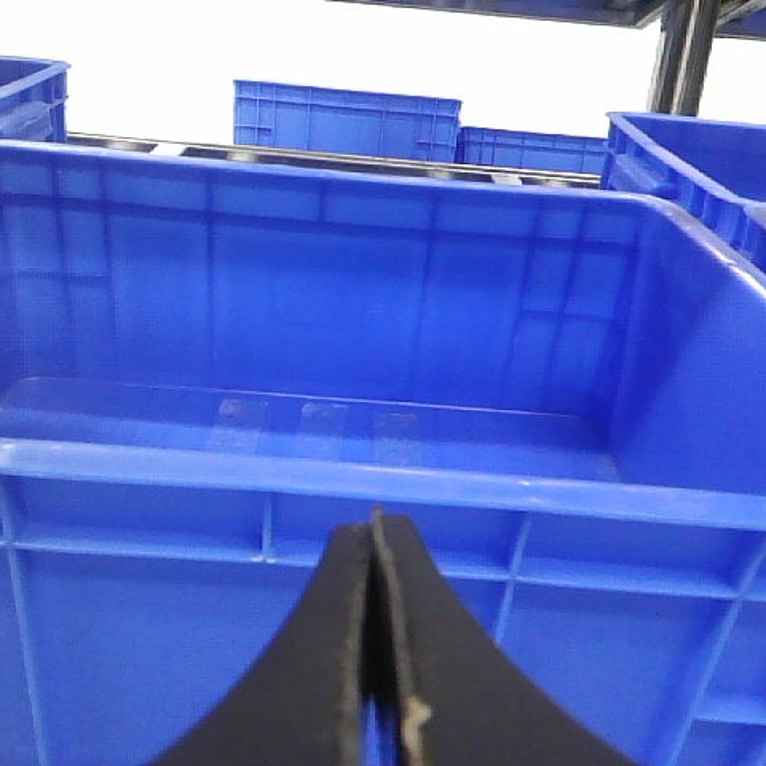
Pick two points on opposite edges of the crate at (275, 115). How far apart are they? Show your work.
Actual size ~ 43.4 cm
Opposite edges: (236, 111), (456, 131)
Apparent size = sqrt((456 - 236)**2 + (131 - 111)**2) = 221 px
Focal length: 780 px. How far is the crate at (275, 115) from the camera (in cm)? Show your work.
Depth = focal length * actual size / apparent size = 780 * 43.4 / 221 = 153.2 cm
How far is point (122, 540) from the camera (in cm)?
21.3
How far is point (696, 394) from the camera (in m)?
0.405
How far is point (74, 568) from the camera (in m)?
0.219
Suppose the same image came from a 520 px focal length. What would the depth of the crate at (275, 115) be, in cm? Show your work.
Depth = focal length * actual size / apparent size = 520 * 43.4 / 221 = 102.1 cm
